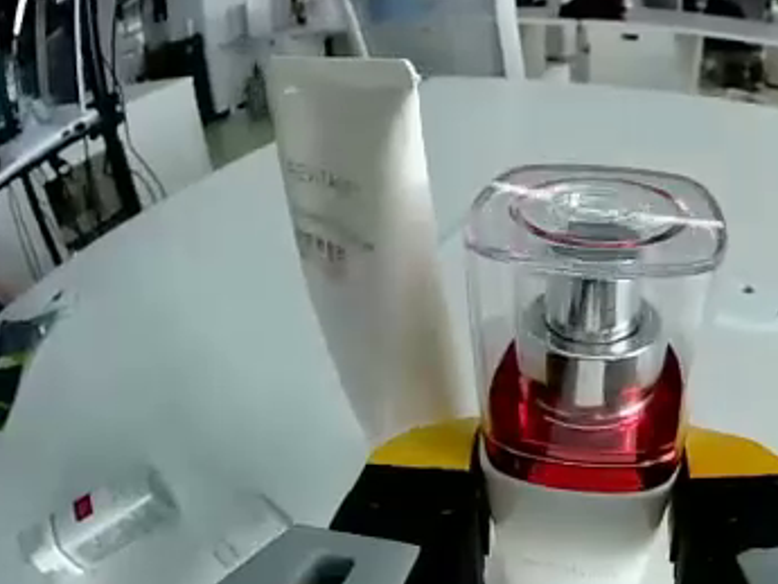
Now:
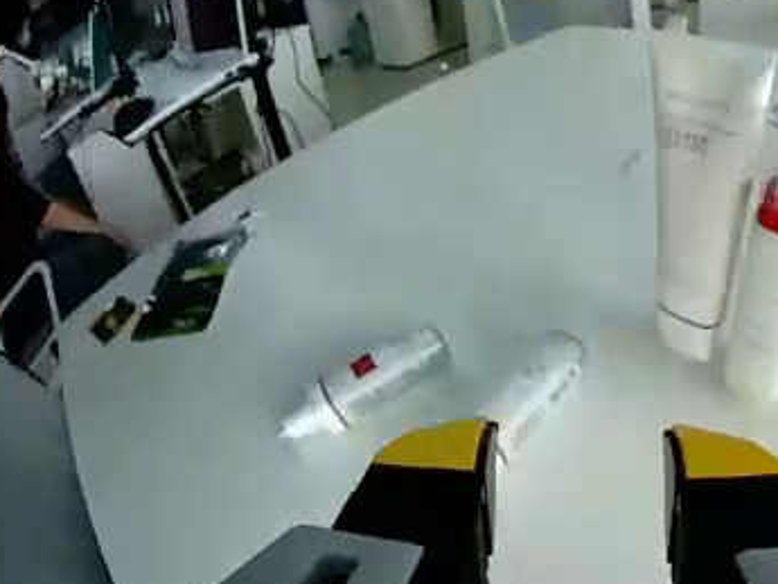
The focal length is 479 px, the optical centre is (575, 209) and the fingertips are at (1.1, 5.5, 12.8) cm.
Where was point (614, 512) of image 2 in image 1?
out of view
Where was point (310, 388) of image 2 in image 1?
[44, 526]
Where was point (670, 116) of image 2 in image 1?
[301, 208]
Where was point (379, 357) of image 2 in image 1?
[96, 501]
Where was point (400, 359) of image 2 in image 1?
[114, 507]
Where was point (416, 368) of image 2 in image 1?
[133, 518]
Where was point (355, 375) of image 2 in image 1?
[77, 518]
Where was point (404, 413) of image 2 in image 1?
[135, 565]
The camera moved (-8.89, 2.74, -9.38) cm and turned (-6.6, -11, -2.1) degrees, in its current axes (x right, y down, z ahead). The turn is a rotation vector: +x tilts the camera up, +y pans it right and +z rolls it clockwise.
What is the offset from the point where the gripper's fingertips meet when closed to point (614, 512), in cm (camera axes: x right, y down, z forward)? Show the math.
In image 1: out of view, so can't triangulate
Depth by eye ≈ 19.7 cm
Right of the camera ≈ 1.9 cm
Down from the camera ≈ 14.6 cm
Offset = (right, down, depth) - fingertips = (1.9, 14.6, 19.7) - (1.1, 5.5, 12.8) = (0.8, 9.1, 6.9) cm
Would the fingertips close on that exact spot? no
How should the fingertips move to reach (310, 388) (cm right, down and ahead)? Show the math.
In image 1: (44, 526)
Lens distortion: too large to triangulate
Depth by eye ≈ 23.2 cm
Right of the camera ≈ -15.3 cm
Down from the camera ≈ 10.4 cm
Offset = (right, down, depth) - fingertips = (-15.3, 10.4, 23.2) - (1.1, 5.5, 12.8) = (-16.4, 4.9, 10.4) cm
Would the fingertips close on that exact spot? no
